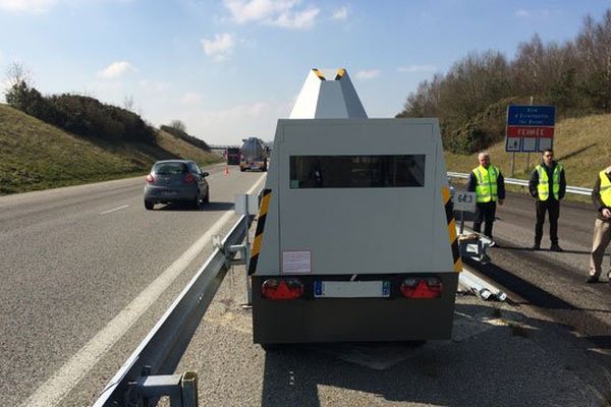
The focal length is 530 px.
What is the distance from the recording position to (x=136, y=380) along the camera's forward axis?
2.61m

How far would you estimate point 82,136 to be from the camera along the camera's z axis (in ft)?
191

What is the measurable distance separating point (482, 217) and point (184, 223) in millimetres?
7087

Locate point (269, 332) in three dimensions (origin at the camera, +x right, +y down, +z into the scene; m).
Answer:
(-0.29, 1.04, 4.28)

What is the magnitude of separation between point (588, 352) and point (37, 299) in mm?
5964

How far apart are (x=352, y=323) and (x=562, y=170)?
7.70 m

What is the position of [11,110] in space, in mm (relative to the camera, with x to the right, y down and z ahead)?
(-28150, -8928, 50625)

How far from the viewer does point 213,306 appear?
600 cm

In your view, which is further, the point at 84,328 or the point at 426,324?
the point at 84,328

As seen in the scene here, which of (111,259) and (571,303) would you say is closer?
(571,303)

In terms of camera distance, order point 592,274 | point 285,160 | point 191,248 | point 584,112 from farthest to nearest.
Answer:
point 584,112, point 191,248, point 592,274, point 285,160

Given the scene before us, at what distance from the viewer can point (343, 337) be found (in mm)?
4297

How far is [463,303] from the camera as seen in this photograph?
20.1 ft

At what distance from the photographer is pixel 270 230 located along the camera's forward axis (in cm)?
413

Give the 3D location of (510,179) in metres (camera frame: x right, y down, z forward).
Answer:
(10.34, -1.21, 26.62)

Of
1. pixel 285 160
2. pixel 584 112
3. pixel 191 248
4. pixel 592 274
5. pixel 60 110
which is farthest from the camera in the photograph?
pixel 60 110

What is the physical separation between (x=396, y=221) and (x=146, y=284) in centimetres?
419

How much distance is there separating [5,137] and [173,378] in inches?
1707

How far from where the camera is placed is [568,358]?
177 inches

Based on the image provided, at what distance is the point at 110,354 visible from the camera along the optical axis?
465 cm

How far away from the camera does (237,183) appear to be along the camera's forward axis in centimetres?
3059

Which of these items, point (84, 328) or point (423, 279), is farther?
point (84, 328)

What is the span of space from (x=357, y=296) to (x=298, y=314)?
1.63 feet
